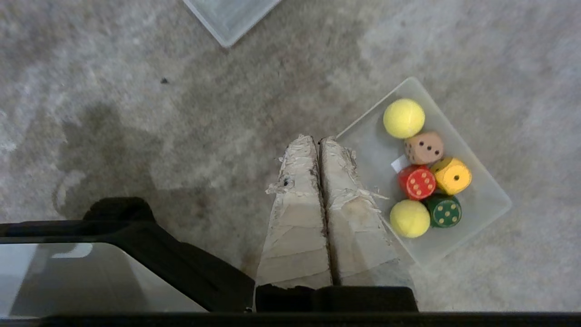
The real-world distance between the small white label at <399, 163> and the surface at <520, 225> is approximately 256 mm.
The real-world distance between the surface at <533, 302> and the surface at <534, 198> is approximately 202 mm.
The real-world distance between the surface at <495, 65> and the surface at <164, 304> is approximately 629 mm.
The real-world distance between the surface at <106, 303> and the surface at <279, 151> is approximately 339 mm.
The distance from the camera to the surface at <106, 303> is 324 mm.
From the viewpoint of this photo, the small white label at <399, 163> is 535 mm away.
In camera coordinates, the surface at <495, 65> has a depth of 512 mm.
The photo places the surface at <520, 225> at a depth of 539 mm.
